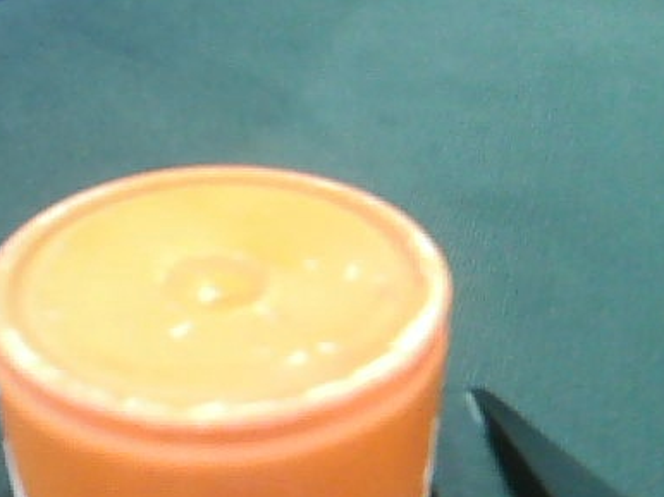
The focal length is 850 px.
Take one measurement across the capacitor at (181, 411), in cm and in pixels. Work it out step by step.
True size ~ 3.7 cm
Endpoints: (0, 411), (437, 411)
Size in pixels = 437 - 0 = 437 px
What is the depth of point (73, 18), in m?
0.626
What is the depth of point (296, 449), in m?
0.064
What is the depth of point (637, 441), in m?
0.298
